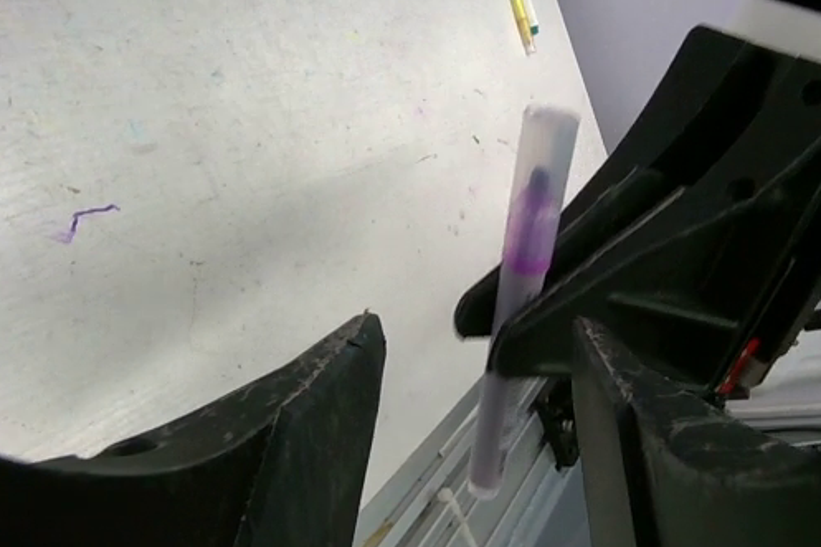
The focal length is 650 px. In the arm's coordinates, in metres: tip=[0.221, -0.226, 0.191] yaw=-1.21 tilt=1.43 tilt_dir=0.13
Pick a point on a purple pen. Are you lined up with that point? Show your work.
Purple pen: at (549, 128)
Where the gripper would land if it went straight down: (72, 406)
Offset right in the image ~ -0.012 m, ignoring height (the point only appears right of the landing spot because of the viewpoint)
Offset up in the image ~ 0.040 m
Image right, in the arm's axes = (cos(yaw), sin(yaw)) = (cos(-1.21), sin(-1.21)) = (0.353, -0.936)
Image up, in the arm's axes = (-sin(yaw), cos(yaw)) = (0.936, 0.353)
Move = offset right * image right + offset up * image up = -0.012 * (0.353, -0.936) + 0.040 * (0.936, 0.353) = (0.033, 0.025) m
Goal = tip + move = (0.221, -0.226) + (0.033, 0.025) = (0.254, -0.201) m
Length of the move = sqrt(0.033**2 + 0.025**2) = 0.041 m
Lined up (within 0.02 m)? 0.041 >= 0.02, so no
